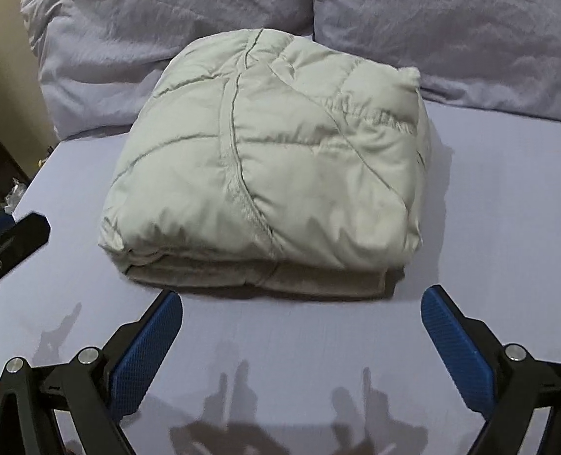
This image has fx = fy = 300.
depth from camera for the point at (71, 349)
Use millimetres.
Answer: 211 mm
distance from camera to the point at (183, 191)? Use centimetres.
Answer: 18.2 cm
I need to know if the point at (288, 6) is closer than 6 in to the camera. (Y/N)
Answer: N
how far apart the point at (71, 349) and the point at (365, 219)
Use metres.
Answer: 0.272 m
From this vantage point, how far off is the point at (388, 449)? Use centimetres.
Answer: 13.3 cm
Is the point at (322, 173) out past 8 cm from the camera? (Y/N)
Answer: Y
